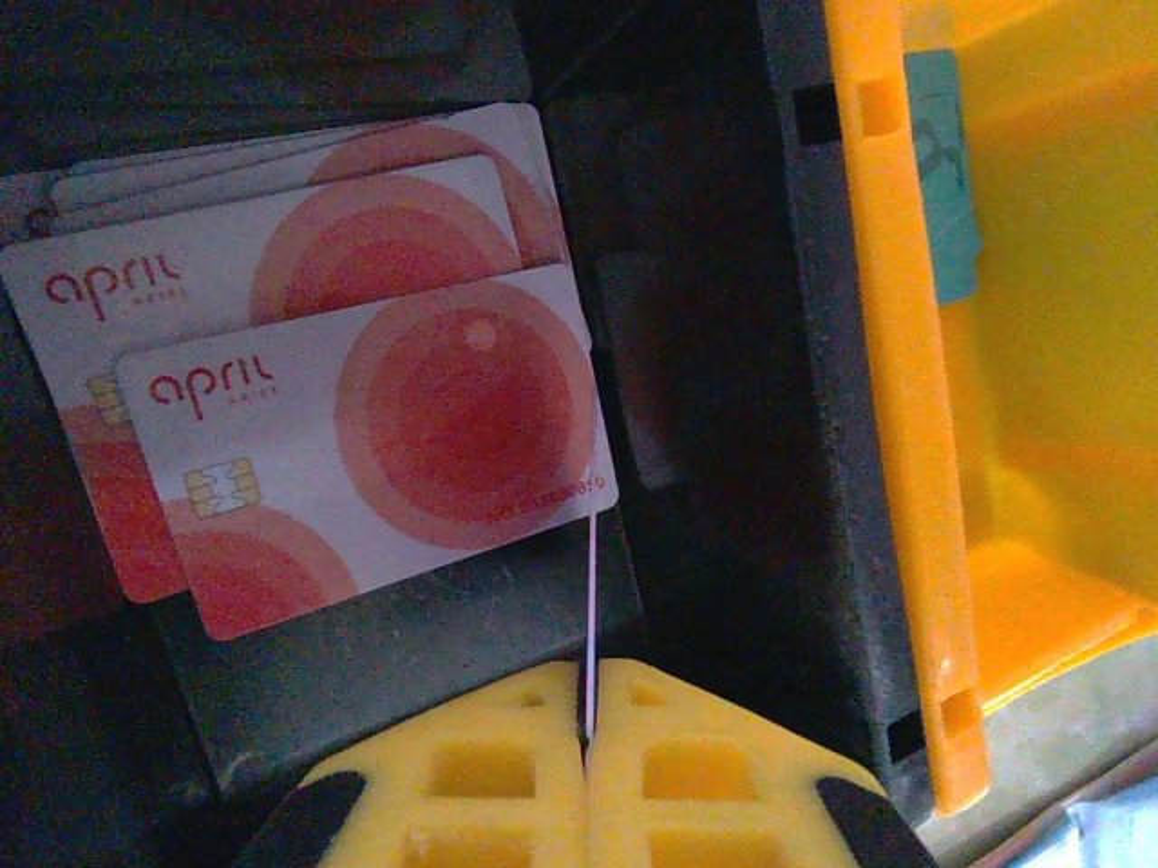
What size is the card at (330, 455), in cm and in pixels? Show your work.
Real size ≈ 8.4 cm
Endpoints: (162, 501), (592, 384)
Size in pixels = √((592 − 162)² + (501 − 384)²) = 446 px
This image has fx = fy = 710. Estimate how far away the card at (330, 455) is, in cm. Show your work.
Distance from the camera = focal length × real size / size in pixels = 710 × 8.4 / 446 = 13.4 cm
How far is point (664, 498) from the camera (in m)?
0.14
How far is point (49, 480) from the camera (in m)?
0.12
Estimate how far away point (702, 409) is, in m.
0.12
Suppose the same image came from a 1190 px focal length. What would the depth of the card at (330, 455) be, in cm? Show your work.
Distance from the camera = focal length × real size / size in pixels = 1190 × 8.4 / 446 = 22.4 cm
